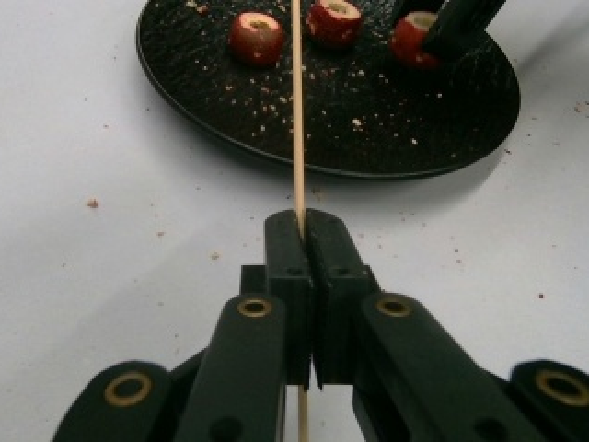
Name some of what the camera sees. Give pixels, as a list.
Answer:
- thin wooden skewer [297,111]

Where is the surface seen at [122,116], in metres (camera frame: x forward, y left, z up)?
(0.192, 0.086, 0.052)

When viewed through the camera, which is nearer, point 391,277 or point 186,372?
point 186,372

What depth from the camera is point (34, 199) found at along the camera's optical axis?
6.14 inches

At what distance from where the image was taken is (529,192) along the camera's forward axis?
0.210m

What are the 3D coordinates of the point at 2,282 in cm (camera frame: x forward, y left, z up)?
(13.4, 10.5, -2.2)

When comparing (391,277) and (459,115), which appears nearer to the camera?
(391,277)

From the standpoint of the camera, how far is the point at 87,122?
18.6 cm

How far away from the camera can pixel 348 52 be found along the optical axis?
245mm

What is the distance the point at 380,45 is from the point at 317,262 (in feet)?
0.698

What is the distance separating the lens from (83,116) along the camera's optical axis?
188 millimetres

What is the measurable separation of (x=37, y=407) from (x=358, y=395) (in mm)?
100

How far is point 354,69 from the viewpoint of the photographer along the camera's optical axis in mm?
236

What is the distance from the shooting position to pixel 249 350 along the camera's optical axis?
6.0cm

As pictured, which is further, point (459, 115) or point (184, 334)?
point (459, 115)

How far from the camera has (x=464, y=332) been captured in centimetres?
15.7

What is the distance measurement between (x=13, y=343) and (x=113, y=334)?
0.104ft
